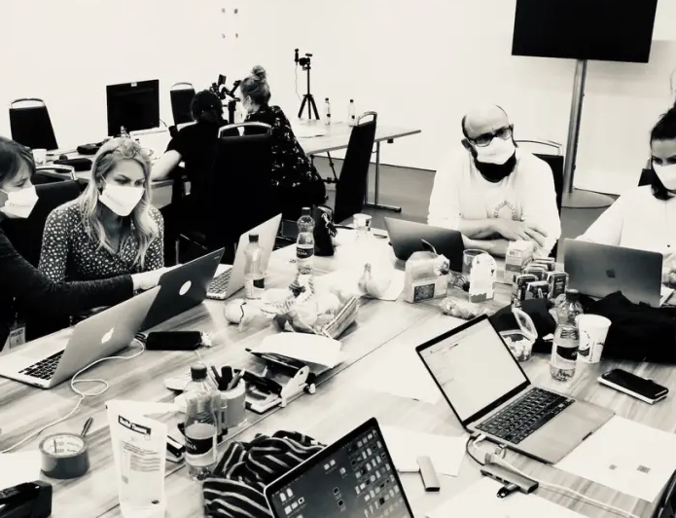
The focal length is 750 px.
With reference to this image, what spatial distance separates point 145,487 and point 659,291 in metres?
1.77

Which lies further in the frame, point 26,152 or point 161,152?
point 161,152

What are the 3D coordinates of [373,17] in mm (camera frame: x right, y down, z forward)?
(414, -2751, 8699)

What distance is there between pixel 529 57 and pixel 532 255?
5285mm

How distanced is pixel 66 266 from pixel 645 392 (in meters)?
1.99

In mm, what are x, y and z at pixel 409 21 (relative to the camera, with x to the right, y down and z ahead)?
(792, -2624, 8457)

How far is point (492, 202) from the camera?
3471 mm

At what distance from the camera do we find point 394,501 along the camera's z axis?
1.37 m

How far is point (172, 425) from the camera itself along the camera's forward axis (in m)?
1.80

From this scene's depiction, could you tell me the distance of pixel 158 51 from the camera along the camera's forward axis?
775 cm

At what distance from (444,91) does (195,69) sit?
107 inches

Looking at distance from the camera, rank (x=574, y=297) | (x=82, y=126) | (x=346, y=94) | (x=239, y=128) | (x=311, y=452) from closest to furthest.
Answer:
(x=311, y=452) → (x=574, y=297) → (x=239, y=128) → (x=82, y=126) → (x=346, y=94)

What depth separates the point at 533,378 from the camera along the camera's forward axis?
2.10m

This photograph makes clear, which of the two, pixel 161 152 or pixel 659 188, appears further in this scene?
pixel 161 152

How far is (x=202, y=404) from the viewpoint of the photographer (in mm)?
1721

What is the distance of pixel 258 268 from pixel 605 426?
4.55 ft

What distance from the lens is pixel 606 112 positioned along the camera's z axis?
290 inches

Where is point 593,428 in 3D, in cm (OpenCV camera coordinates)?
(63, 42, 181)

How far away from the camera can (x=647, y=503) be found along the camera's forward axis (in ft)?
5.04

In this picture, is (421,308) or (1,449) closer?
(1,449)

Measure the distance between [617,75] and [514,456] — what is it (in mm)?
6374

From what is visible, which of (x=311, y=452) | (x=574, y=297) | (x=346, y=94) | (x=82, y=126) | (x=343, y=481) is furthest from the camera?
(x=346, y=94)

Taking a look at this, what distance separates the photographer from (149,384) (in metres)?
2.02
